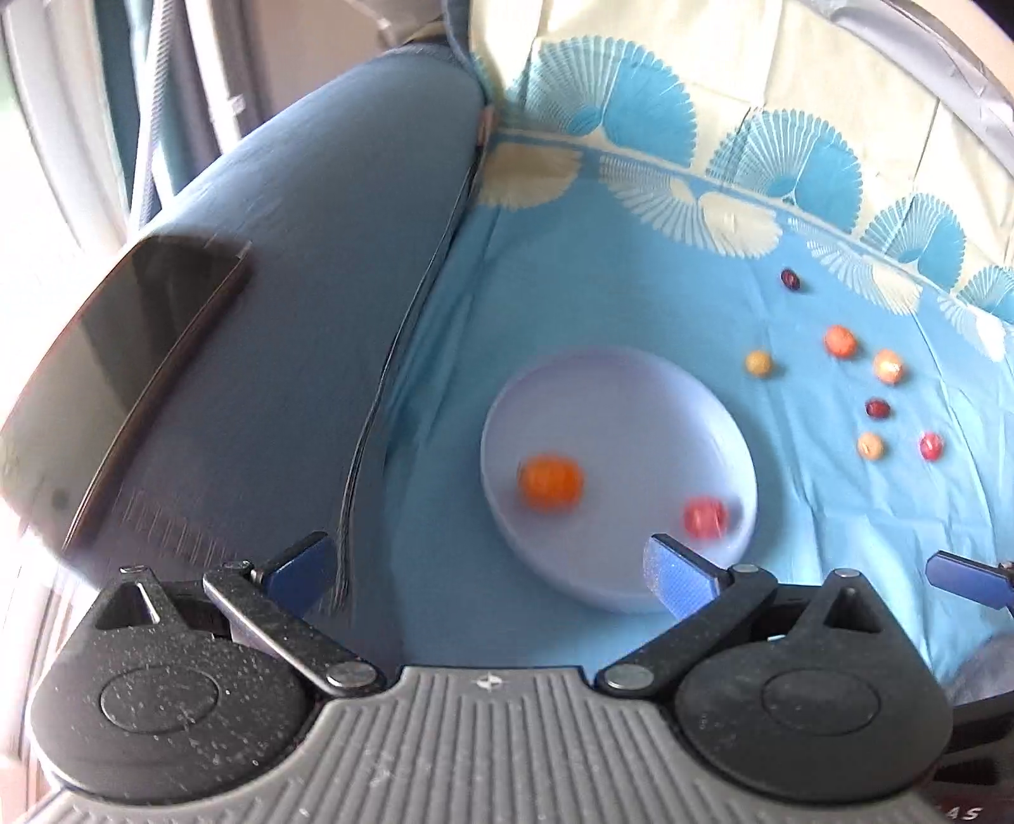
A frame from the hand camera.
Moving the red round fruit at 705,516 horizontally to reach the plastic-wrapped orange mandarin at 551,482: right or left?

left

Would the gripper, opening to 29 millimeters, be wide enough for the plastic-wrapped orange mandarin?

no

